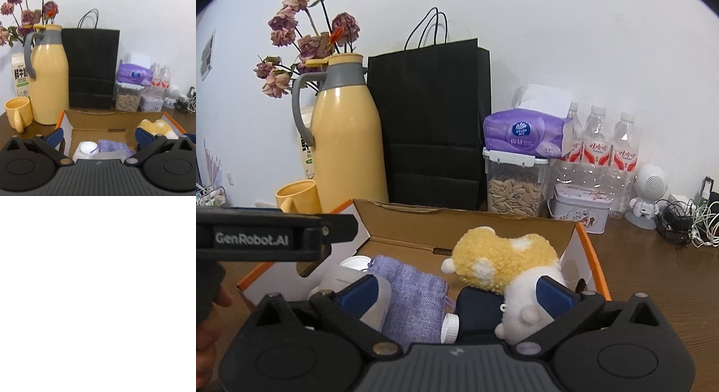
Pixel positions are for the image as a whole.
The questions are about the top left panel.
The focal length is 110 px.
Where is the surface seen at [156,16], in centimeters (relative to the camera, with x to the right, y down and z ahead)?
(30.5, -43.0, 41.6)

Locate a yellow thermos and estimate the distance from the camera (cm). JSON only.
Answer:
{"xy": [49, 84], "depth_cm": 29.8}

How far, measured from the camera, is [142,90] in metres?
0.419

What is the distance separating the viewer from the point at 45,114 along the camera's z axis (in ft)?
1.061

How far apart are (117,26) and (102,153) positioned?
52.1 cm

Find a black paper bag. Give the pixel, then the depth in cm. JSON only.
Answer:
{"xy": [91, 68], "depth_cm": 42.3}

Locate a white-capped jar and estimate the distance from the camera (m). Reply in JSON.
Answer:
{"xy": [88, 148], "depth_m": 0.226}

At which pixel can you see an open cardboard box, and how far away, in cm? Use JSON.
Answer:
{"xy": [115, 119], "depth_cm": 32.7}

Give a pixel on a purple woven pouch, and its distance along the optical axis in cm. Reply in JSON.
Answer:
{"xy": [114, 147], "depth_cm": 24.6}

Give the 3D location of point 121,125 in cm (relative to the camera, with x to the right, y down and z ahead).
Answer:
(7.4, 8.6, 33.9)

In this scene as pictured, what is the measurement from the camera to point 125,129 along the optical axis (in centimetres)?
34.7

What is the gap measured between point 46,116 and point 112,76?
11.01 inches

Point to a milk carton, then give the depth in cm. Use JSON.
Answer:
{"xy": [19, 75], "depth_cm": 35.6}

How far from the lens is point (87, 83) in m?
0.443

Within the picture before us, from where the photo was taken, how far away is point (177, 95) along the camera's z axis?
0.518m

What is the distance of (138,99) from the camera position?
443mm

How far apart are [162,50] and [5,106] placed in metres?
0.728

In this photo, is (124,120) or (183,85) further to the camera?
(183,85)

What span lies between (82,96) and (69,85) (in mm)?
68

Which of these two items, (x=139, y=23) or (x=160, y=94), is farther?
(x=160, y=94)

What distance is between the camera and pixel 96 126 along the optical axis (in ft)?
1.090

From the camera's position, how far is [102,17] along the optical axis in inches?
17.07

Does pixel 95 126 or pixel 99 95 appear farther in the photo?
pixel 99 95
